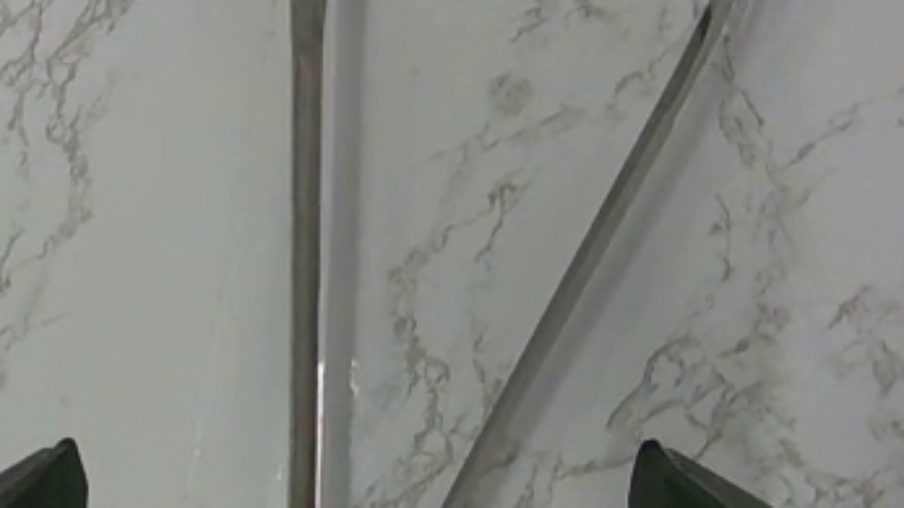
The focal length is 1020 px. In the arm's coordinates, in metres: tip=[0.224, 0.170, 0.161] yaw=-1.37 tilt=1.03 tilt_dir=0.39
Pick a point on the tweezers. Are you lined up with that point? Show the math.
Tweezers: at (306, 230)
Spot straight below the gripper: (515, 473)
Error right in the image ~ -0.062 m
Error up in the image ~ 0.076 m
Image right, in the arm's axes = (cos(yaw), sin(yaw)) = (cos(-1.37), sin(-1.37)) = (0.199, -0.980)
Image up, in the arm's axes = (-sin(yaw), cos(yaw)) = (0.980, 0.199)
Move = error right * image right + error up * image up = -0.062 * (0.199, -0.980) + 0.076 * (0.980, 0.199) = (0.062, 0.076) m
Goal = tip + move = (0.224, 0.170) + (0.062, 0.076) = (0.286, 0.246) m
Length of the move = sqrt(0.062**2 + 0.076**2) = 0.098 m
Lined up (within 0.02 m)? 0.098 >= 0.02, so no
